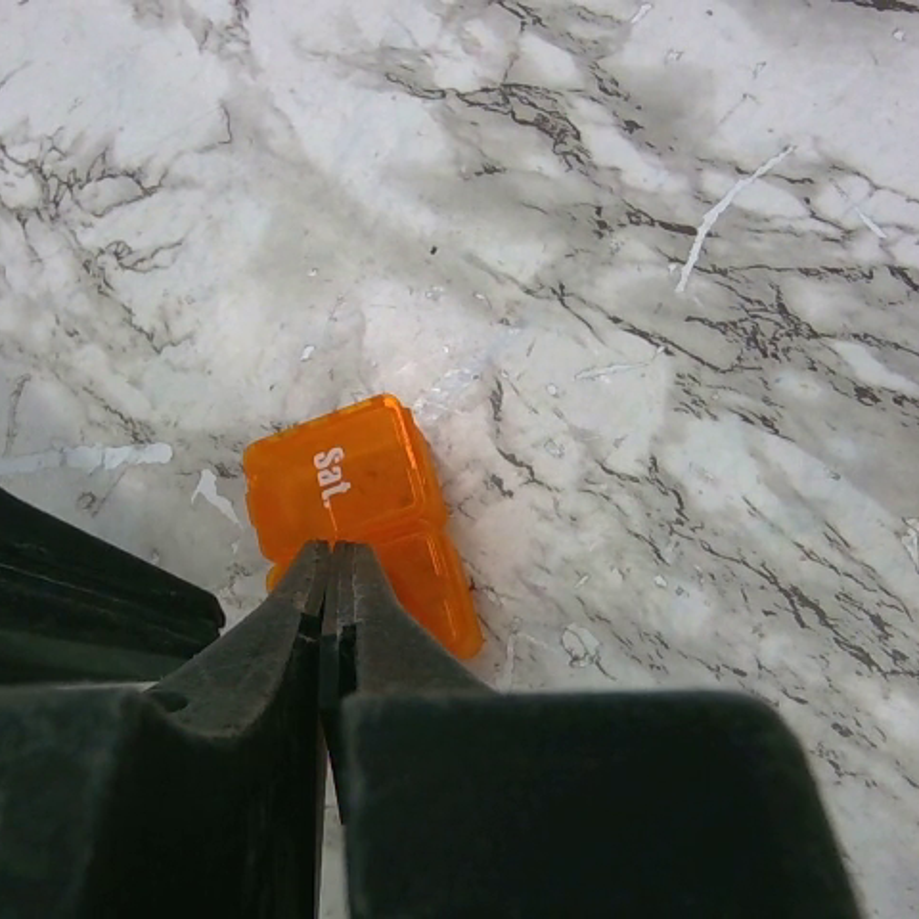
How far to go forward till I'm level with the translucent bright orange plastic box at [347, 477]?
18 mm.
